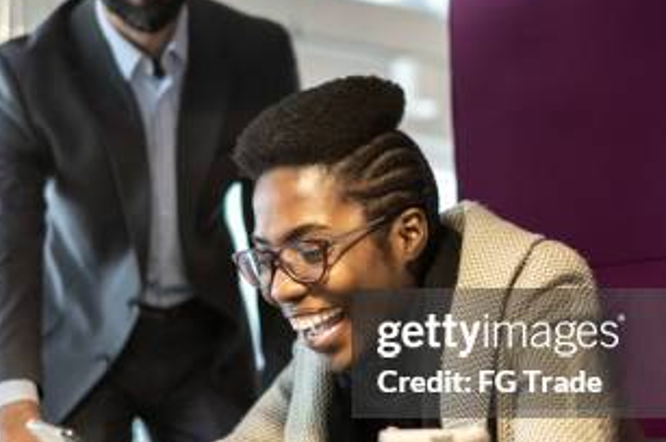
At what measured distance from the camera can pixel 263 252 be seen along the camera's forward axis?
4.67 feet

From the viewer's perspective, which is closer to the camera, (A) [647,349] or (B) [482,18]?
(A) [647,349]

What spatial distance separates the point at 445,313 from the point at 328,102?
260 millimetres

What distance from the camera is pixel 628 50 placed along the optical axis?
1931 millimetres

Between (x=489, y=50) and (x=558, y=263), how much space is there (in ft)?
2.88

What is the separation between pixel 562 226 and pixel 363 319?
68 cm

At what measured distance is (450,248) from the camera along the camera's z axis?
59.3 inches

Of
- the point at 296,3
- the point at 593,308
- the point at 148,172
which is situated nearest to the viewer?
the point at 593,308

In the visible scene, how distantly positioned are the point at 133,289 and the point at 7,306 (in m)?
0.19

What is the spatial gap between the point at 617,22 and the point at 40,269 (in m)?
0.94

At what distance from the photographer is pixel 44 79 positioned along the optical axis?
7.10 ft

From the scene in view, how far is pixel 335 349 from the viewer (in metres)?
1.42

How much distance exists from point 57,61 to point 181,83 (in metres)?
0.21

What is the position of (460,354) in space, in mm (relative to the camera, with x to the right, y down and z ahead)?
(125, 131, 1349)

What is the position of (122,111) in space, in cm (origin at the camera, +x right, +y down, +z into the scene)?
(-34, -18, 217)

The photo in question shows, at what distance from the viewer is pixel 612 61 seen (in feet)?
6.42

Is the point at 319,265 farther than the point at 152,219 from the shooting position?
No

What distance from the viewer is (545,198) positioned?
2.07m

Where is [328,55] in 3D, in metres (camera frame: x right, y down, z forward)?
(-0.03, -1.10, 9.00)

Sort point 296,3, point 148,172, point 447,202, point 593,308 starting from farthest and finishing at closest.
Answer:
point 296,3, point 148,172, point 447,202, point 593,308

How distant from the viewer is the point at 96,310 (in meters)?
2.12

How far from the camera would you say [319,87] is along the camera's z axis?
1524mm

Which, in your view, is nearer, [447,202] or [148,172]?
[447,202]
